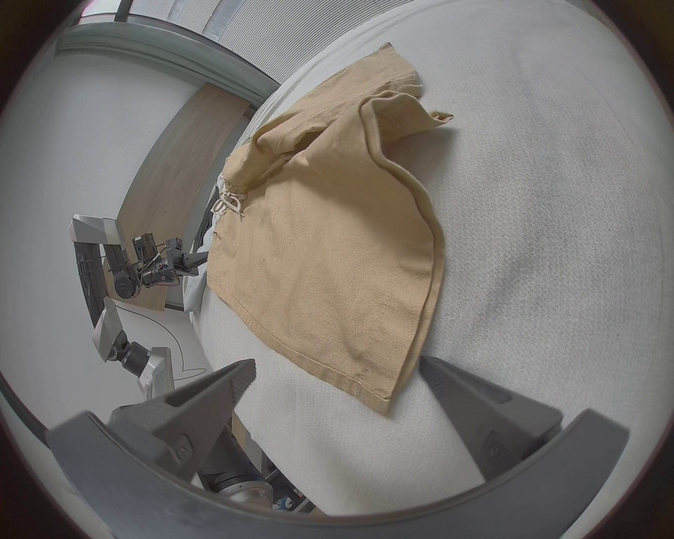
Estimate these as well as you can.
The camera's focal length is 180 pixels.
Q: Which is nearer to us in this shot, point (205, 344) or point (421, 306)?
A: point (421, 306)
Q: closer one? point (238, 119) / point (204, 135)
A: point (204, 135)
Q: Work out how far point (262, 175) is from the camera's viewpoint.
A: ~26.0 cm
